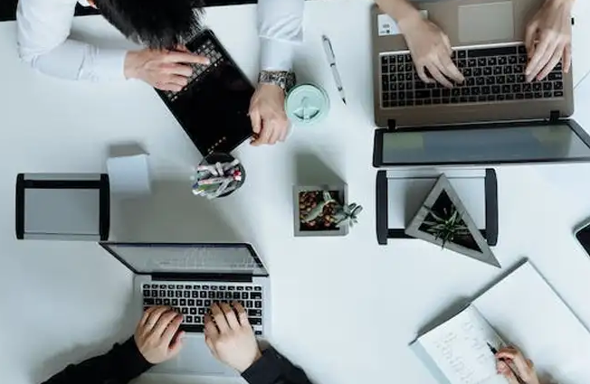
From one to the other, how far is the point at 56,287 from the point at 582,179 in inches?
40.2

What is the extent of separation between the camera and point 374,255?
1.18 m

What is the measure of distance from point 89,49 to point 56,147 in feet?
0.68

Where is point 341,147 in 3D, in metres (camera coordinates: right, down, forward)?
(0.09, -0.08, 1.19)

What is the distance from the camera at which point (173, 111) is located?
1241mm

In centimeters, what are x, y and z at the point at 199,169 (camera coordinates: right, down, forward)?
(-17, -4, 118)

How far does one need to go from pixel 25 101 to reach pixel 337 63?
0.63 m

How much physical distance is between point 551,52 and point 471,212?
0.99 feet

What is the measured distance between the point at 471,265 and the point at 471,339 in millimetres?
133

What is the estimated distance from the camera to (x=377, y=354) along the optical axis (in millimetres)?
1191

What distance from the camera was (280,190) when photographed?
1216mm

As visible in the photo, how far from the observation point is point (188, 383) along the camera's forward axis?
1.27 meters

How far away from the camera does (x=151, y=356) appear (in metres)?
1.22

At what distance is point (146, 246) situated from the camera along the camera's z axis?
113 centimetres

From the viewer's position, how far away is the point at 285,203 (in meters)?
1.21

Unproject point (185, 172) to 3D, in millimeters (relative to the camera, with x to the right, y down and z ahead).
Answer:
(-211, -39, 1246)

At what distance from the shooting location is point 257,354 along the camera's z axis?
1.20 meters

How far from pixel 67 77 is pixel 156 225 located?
333 millimetres
